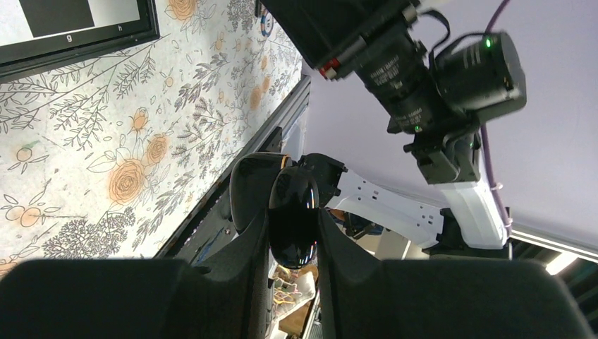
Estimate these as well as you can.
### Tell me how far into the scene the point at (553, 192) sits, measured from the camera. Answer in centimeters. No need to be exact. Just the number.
74

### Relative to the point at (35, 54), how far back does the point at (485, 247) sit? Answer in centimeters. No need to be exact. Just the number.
30

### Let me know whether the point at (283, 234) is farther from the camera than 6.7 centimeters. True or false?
true

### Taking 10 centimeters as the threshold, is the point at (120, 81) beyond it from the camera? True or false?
true

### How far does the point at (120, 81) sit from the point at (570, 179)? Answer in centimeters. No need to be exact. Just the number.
91

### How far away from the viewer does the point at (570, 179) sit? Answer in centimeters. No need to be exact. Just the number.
71

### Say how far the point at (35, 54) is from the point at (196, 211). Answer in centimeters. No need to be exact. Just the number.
27

